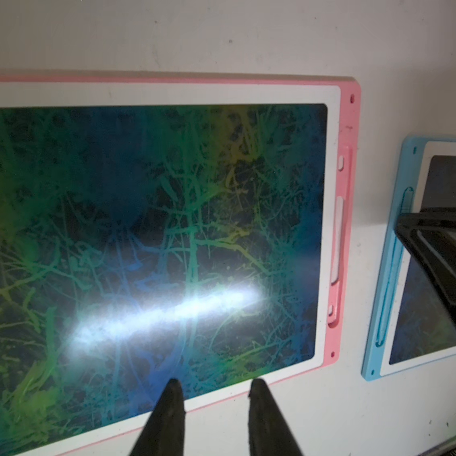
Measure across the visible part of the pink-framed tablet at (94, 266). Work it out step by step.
Physical span ≈ 19.3 cm
Edge pixels: (93, 443), (96, 76)
Apparent span = √((96 - 93)² + (443 - 76)²) = 367 px
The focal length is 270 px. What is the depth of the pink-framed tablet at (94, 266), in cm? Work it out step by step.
Distance = focal length · physical span / apparent span = 270 · 19.3 / 367 = 14.2 cm
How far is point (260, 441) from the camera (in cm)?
7.0
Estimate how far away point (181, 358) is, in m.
0.172
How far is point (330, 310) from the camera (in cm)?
20.8
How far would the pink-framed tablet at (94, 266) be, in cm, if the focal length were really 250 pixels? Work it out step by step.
Distance = focal length · physical span / apparent span = 250 · 19.3 / 367 = 13.1 cm
